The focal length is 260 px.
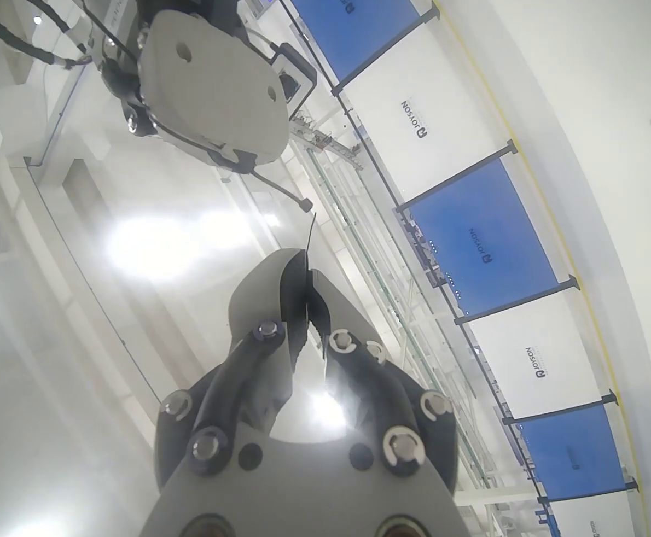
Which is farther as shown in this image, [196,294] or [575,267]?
[196,294]

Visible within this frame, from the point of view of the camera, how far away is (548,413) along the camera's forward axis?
2947 millimetres

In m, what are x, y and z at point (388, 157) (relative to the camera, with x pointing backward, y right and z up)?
(-2.825, 0.668, 1.173)

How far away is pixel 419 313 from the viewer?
5.621 meters

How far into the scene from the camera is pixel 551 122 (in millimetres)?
1693

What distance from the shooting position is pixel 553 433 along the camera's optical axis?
2974mm

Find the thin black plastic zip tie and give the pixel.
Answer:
[309,235]

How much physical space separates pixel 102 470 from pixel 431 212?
564.1 centimetres

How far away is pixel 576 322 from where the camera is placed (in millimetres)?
2659

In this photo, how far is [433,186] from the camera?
2768 millimetres

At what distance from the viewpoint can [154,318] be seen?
4742 millimetres

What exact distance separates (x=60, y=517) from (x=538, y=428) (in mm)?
5863

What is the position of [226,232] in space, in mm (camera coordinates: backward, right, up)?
(-4617, -1770, 654)

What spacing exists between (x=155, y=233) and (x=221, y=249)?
124.6 centimetres

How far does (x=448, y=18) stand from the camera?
87.27 inches

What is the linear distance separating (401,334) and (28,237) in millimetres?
7143

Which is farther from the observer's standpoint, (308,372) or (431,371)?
(431,371)

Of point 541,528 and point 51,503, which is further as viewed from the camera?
point 541,528
